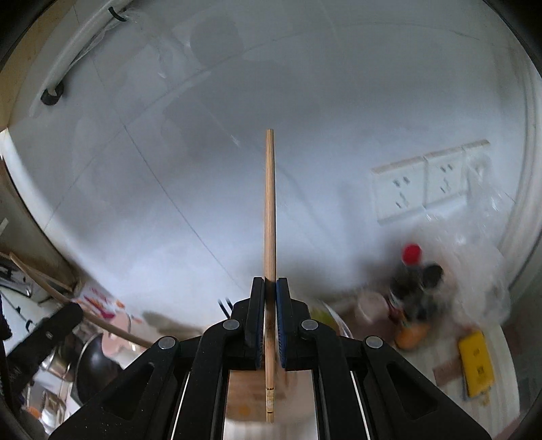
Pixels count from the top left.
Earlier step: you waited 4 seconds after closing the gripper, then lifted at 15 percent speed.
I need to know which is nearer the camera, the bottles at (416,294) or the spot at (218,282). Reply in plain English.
Pretty sure it's the bottles at (416,294).
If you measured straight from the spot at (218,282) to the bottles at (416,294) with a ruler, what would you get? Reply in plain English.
35.1 centimeters or so.
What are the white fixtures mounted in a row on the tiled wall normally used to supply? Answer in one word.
Electricity
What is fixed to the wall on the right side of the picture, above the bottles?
It is a row of white electrical outlets.
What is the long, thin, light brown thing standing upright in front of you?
It is a wooden stick.
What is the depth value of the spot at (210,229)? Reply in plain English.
Its depth is about 30.3 centimeters.
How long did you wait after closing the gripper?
I waited 4 seconds after closing the gripper.
